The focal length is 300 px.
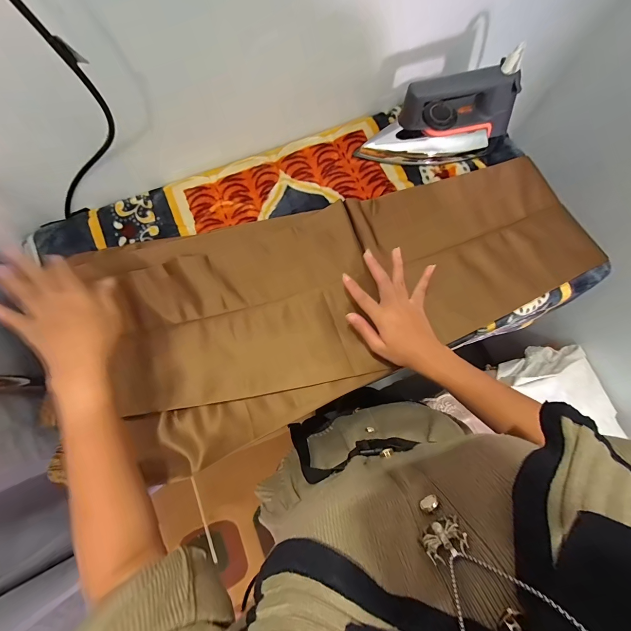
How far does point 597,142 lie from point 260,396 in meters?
0.56

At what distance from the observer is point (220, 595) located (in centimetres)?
24.8

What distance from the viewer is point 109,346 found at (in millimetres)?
316

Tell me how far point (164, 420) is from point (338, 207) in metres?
0.38

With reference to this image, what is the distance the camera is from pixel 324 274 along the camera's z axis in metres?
0.43

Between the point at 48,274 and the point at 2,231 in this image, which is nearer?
the point at 48,274

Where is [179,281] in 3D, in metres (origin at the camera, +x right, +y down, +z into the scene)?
(-0.192, -0.048, 0.420)

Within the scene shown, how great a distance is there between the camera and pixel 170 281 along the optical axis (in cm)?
42.0

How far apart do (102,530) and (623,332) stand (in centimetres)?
78.4

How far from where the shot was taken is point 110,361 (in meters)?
0.38

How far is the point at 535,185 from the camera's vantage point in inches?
18.16

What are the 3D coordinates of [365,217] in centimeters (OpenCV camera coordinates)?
(7.7, -14.9, 45.4)

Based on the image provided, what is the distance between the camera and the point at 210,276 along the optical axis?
424 mm

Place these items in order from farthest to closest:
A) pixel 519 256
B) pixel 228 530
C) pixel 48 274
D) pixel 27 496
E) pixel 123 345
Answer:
pixel 228 530 → pixel 27 496 → pixel 519 256 → pixel 123 345 → pixel 48 274

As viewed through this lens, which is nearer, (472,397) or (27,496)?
(472,397)

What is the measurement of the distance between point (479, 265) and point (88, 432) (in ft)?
1.66

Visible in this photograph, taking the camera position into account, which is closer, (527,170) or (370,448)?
(370,448)

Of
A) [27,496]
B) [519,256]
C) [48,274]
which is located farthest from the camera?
[27,496]

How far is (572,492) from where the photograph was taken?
184 millimetres

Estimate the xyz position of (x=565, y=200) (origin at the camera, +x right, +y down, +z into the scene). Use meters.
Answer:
(0.405, -0.186, 0.483)

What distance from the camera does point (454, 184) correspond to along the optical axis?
1.550 feet

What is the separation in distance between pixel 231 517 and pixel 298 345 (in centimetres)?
122.1

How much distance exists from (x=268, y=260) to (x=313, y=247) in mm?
70
